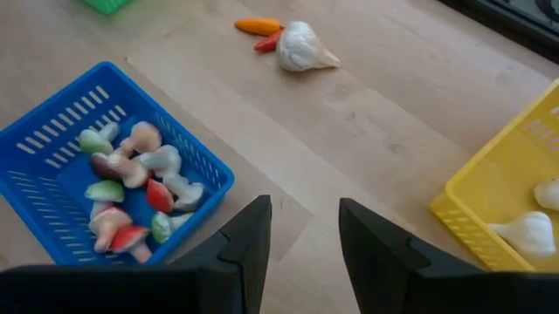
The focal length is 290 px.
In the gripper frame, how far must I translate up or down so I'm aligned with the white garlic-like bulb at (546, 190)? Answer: Down: 5.2 cm.
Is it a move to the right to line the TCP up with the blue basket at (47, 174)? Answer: No.
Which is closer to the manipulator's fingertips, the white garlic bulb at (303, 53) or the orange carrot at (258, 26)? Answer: The white garlic bulb.
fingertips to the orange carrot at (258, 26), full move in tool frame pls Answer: Left: 3.5 cm, up: 8.2 cm and forward: 24.2 cm.
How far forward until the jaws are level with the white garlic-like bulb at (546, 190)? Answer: Roughly 11.7 cm.
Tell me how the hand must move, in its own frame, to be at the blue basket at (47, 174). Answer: Left: 20.7 cm, down: 4.0 cm and forward: 12.1 cm.
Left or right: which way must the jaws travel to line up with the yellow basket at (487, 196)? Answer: Right.
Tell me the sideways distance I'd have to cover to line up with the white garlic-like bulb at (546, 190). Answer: Right: 21.1 cm.
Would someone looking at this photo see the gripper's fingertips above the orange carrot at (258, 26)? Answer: No.
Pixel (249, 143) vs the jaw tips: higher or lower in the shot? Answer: Higher.
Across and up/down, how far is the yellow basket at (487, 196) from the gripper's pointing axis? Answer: Right: 17.1 cm and down: 6.2 cm.
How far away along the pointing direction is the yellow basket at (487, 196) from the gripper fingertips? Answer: Roughly 12.5 cm.
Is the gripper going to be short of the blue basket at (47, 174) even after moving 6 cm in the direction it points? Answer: Yes.
